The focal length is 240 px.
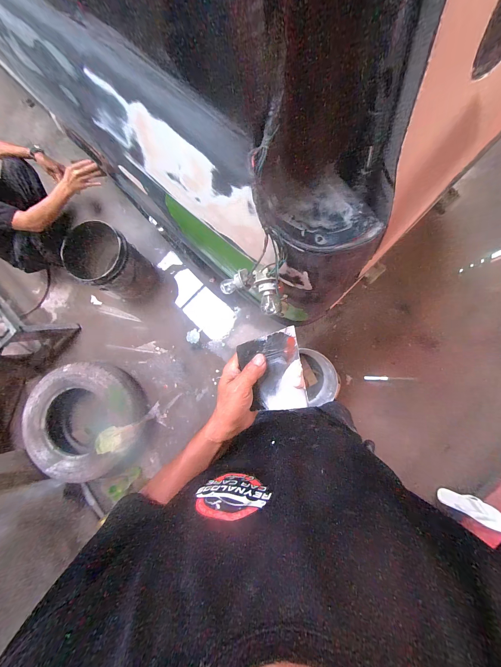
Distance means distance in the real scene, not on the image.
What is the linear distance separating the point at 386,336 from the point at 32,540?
203.2cm

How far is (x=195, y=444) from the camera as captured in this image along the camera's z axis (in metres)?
0.35

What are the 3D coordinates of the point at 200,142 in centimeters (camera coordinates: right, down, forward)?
(-5.5, -21.3, 26.8)

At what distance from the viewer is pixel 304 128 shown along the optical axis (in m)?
0.25

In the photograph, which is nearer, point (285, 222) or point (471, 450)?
point (285, 222)

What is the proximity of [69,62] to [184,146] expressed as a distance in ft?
0.83

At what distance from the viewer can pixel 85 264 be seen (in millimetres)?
1416

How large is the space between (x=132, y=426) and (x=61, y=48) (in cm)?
129.2

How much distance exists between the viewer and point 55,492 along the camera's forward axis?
3.748 ft

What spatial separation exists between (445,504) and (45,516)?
1.94 metres

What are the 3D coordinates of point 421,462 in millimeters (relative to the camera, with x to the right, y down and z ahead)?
(984, 744, 1384)

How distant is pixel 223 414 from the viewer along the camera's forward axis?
333 millimetres

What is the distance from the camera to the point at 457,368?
127.3 centimetres

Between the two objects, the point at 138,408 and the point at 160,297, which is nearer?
the point at 138,408

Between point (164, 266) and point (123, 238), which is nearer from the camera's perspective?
point (123, 238)

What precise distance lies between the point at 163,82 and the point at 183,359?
4.300 ft

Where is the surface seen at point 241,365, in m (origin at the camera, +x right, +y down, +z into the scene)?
(-0.013, 0.046, 0.348)

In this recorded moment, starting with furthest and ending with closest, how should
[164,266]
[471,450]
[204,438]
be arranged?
[164,266], [471,450], [204,438]

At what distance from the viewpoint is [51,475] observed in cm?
122.4

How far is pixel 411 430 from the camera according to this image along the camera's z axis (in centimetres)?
144.4

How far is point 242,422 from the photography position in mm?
348

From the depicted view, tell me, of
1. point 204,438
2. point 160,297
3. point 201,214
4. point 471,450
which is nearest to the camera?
point 204,438

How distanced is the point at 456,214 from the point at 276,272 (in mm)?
1269
